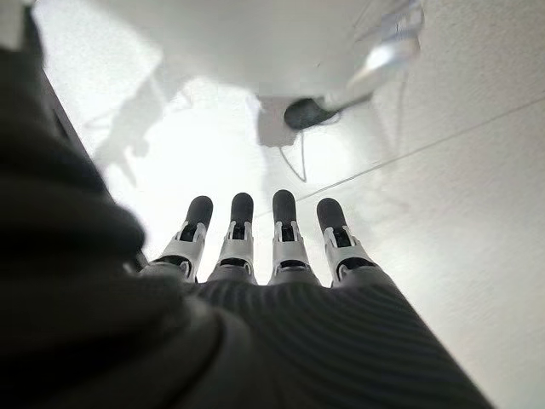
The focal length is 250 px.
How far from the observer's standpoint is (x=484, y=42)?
1.128 ft

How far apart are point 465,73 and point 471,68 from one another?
11 mm

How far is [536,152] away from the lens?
35.4cm

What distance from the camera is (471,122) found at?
1.164 feet

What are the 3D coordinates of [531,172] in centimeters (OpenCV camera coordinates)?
(40.8, -4.8, 35.7)

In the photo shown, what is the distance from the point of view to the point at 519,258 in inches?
14.34

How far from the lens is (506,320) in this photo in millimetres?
372

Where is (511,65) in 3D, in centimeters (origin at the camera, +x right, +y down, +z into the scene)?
(36.5, -19.6, 34.2)

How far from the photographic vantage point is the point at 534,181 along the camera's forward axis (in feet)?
1.171

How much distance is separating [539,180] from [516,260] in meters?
0.121

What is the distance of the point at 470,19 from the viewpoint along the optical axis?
1.121 feet

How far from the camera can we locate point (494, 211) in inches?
14.37

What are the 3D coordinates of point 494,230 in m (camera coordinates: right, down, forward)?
(0.357, 0.037, 0.366)

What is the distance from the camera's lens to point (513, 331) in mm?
372

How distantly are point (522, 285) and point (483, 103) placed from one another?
27.4cm

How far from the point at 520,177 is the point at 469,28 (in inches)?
8.82
